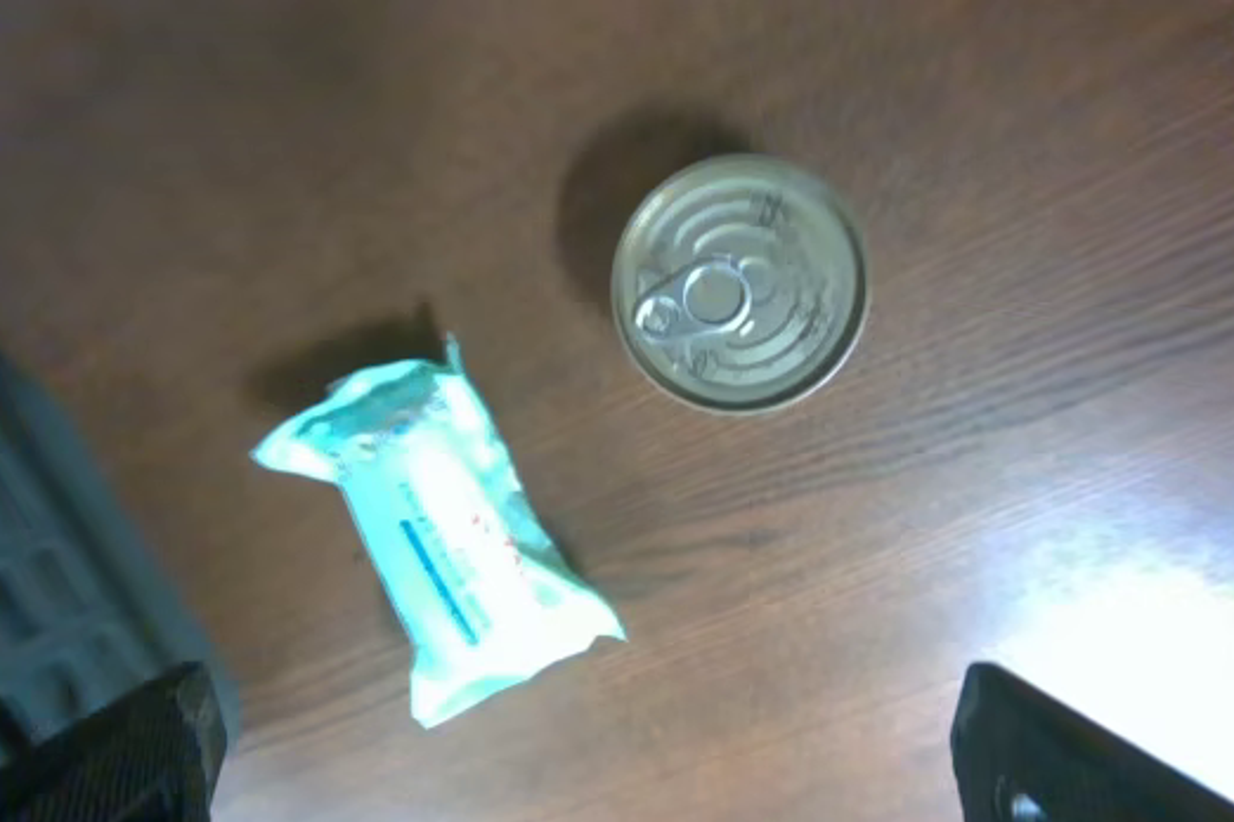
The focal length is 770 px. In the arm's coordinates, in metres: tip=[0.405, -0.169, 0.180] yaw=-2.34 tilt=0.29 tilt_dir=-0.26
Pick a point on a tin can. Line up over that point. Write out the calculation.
Tin can: at (736, 258)
Going straight down, the gripper lands at: (667, 432)
Error right in the image ≈ 0.021 m
Error up in the image ≈ 0.060 m
Image right, in the arm's axes = (cos(yaw), sin(yaw)) = (cos(-2.34), sin(-2.34)) = (-0.696, -0.718)
Image up, in the arm's axes = (-sin(yaw), cos(yaw)) = (0.718, -0.696)
Move = error right × image right + error up × image up = 0.021 × (-0.696, -0.718) + 0.060 × (0.718, -0.696) = (0.028, -0.057) m
New position = tip + move = (0.405, -0.169) + (0.028, -0.057) = (0.433, -0.226) m
Length of the move = √(0.028² + (-0.057)²) = 0.064 m
Lined up before moving (within 0.02 m)? 0.064 ≥ 0.02, so no
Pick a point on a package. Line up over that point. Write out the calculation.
Package: at (395, 438)
Going straight down, the gripper lands at: (667, 432)
Error right in the image ≈ -0.086 m
Error up in the image ≈ 0.003 m
Image right, in the arm's axes = (cos(yaw), sin(yaw)) = (cos(-2.34), sin(-2.34)) = (-0.696, -0.718)
Image up, in the arm's axes = (-sin(yaw), cos(yaw)) = (0.718, -0.696)
Move = error right × image right + error up × image up = -0.086 × (-0.696, -0.718) + 0.003 × (0.718, -0.696) = (0.062, 0.060) m
New position = tip + move = (0.405, -0.169) + (0.062, 0.060) = (0.467, -0.109) m
Length of the move = √(0.062² + 0.060²) = 0.086 m
Lined up before moving (within 0.02 m)? 0.086 ≥ 0.02, so no
